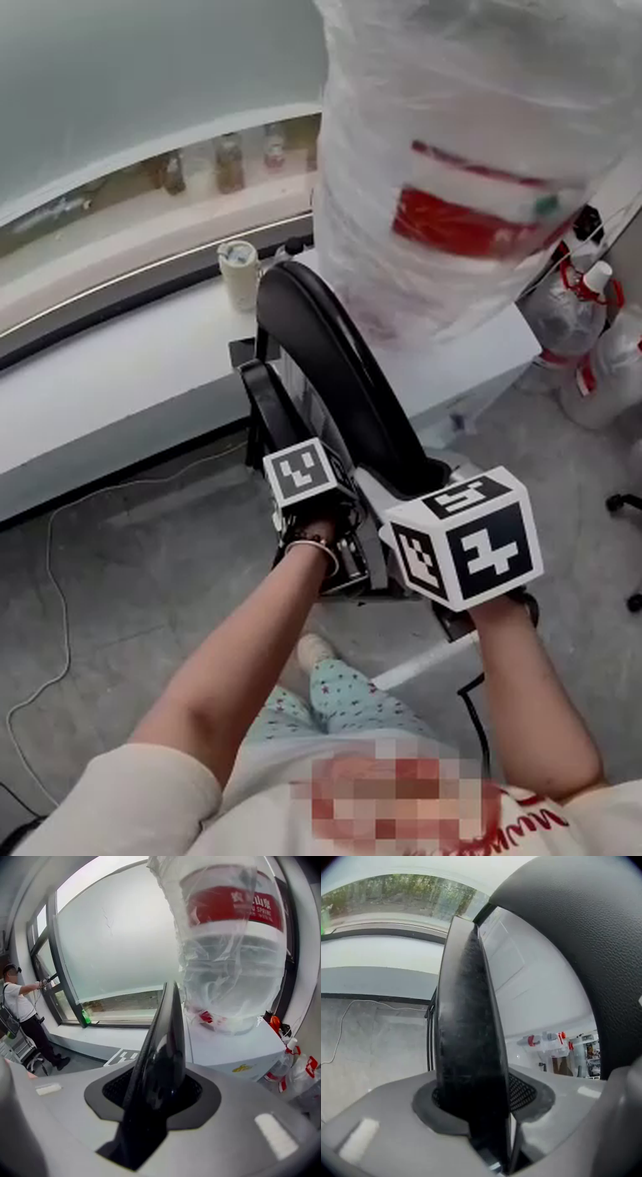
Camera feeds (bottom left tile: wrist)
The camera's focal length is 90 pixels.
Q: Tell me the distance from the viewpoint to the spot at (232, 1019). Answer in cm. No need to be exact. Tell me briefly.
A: The camera is separated from the spot at (232, 1019) by 17 centimeters.
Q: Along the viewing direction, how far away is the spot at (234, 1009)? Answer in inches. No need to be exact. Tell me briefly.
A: From the viewpoint of this photo, the spot at (234, 1009) is 6 inches away.
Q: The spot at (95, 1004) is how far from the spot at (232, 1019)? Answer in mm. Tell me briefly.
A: The straight-line distance between the spot at (232, 1019) and the spot at (95, 1004) is 1394 millimeters.
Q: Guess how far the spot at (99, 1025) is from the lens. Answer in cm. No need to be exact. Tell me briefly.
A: The spot at (99, 1025) lies at roughly 109 centimeters from the camera.
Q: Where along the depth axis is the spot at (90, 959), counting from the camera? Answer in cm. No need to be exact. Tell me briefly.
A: From where the picture was taken, the spot at (90, 959) is about 71 centimeters away.
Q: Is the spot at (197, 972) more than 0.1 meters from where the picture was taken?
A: Yep
